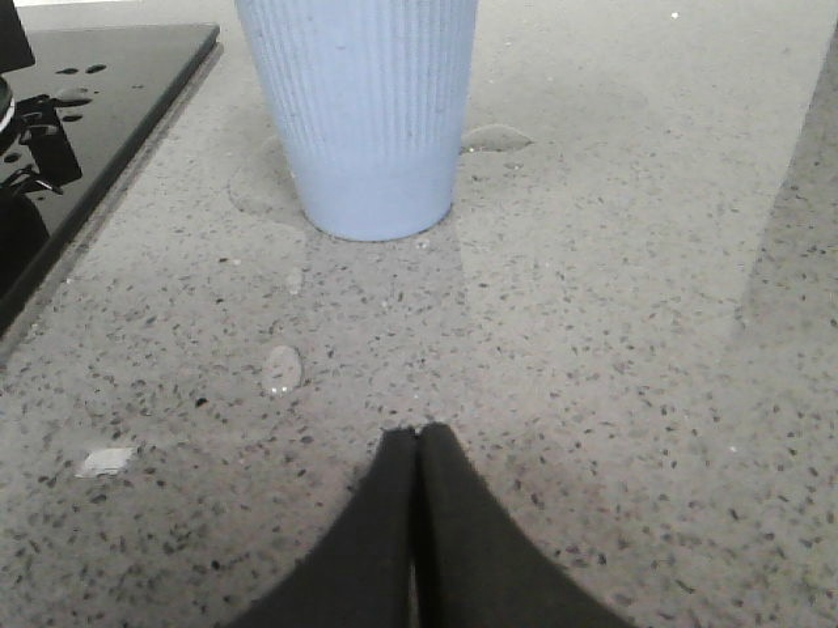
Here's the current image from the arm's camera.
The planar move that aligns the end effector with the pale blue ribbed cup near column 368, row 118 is 1.7 centimetres left and 5.4 centimetres up.
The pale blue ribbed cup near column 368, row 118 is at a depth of 18.8 centimetres.
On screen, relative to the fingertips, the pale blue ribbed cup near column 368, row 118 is higher.
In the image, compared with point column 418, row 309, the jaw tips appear lower.
